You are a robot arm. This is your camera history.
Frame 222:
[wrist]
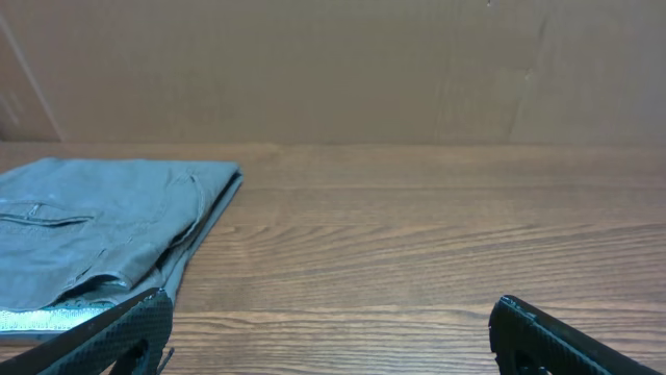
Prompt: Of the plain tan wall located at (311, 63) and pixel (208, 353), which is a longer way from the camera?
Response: The plain tan wall located at (311, 63).

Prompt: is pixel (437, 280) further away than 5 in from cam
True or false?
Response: True.

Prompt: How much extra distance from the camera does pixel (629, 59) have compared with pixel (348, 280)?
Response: 9.3 in.

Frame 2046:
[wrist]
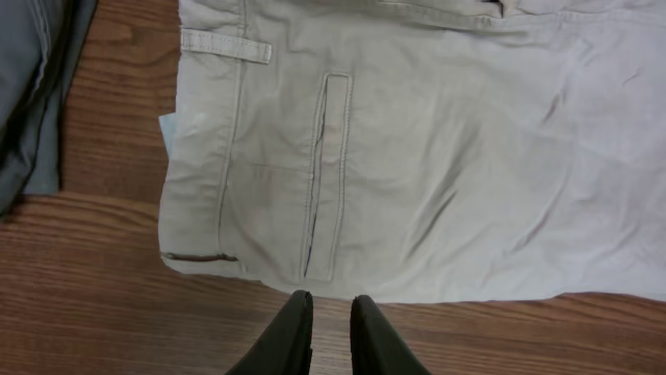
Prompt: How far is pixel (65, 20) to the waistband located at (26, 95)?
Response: 2.1 in.

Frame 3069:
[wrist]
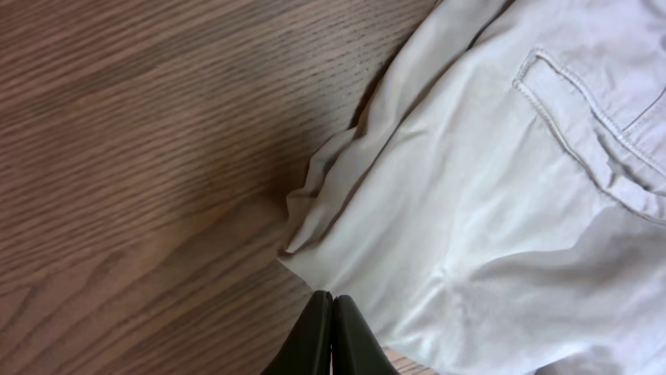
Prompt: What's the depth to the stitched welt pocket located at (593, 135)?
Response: 6.5 in.

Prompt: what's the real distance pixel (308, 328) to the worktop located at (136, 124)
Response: 6.5 in.

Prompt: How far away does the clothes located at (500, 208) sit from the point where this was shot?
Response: 6.5 in.

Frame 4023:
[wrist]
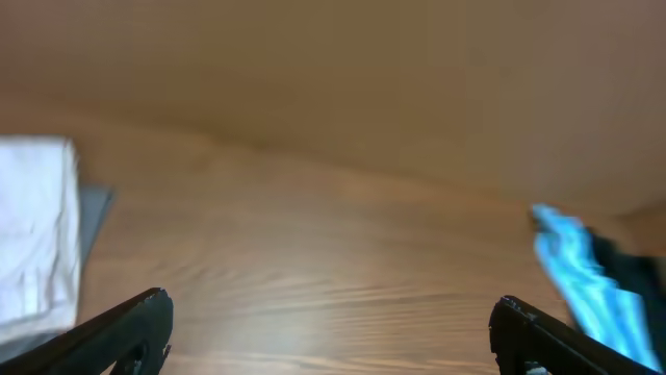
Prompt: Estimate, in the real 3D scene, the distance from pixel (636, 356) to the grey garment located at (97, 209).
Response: 40.2 in.

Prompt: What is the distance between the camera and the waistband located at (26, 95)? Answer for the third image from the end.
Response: 7.8 in.

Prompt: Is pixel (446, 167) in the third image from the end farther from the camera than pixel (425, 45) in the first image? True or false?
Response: False.

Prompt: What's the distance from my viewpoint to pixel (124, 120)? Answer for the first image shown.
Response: 22.9 in.

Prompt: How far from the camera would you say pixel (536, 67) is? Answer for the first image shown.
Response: 22.3 in.

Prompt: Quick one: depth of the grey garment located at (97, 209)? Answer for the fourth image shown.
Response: 19.4 in.

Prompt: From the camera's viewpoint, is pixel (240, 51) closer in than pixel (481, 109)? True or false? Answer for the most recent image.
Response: True.

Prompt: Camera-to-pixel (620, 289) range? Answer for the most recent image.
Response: 29.6 in.

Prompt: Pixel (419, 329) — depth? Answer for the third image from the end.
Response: 10.8 in.

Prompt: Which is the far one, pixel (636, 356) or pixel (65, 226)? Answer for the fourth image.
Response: Pixel (636, 356).

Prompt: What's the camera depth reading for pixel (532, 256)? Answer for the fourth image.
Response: 30.7 in.

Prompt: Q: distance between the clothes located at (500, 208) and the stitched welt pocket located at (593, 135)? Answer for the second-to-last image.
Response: 2.3 in.

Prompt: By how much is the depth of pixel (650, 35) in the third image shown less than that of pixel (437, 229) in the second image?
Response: 3.8 in.

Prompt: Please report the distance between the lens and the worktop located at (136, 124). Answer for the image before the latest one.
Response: 7.2 in.

